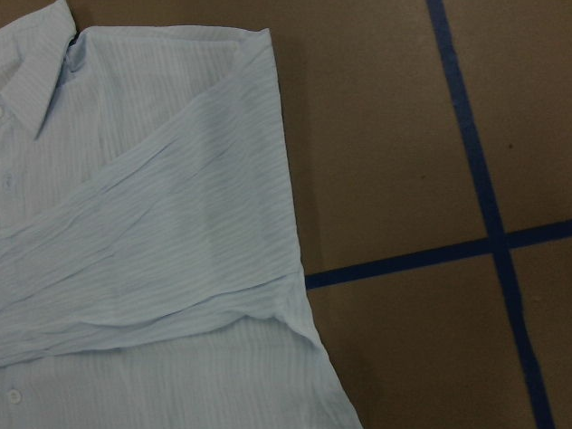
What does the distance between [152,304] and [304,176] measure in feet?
0.474

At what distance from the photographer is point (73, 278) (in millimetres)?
329

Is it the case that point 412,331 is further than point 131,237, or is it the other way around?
point 131,237

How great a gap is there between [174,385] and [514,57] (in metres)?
0.314

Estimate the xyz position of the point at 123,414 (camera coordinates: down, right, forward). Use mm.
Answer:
(147, -119, 306)

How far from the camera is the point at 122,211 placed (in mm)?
324

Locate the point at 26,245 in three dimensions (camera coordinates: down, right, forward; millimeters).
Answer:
(26, -215, 346)

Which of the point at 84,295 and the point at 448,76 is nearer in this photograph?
the point at 448,76

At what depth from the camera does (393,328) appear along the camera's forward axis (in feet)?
0.867

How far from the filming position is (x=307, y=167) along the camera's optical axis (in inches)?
11.42

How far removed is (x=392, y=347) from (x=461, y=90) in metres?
0.170

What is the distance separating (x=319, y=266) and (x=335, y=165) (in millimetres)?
70

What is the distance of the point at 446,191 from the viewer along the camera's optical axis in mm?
264

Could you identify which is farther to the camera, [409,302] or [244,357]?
[244,357]

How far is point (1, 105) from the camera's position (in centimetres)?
37.0

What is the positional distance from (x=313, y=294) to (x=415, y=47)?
0.585ft

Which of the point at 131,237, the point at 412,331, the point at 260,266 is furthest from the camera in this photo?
the point at 131,237

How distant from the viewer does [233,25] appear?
0.317 metres

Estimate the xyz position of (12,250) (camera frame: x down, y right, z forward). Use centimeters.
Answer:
(3.0, -22.9, 35.0)

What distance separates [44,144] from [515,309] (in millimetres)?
374

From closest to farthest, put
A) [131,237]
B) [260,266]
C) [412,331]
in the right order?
1. [412,331]
2. [260,266]
3. [131,237]

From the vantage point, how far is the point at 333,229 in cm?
28.1

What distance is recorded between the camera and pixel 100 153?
1.103 feet
